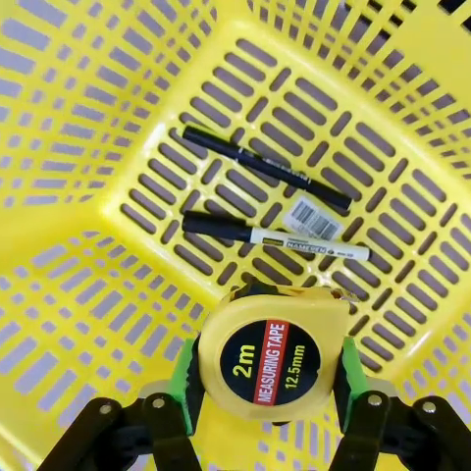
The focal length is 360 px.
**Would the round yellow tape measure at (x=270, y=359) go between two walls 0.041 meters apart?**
nope

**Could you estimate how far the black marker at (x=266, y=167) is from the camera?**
approximately 241 millimeters

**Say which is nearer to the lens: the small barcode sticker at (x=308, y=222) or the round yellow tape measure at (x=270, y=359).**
the round yellow tape measure

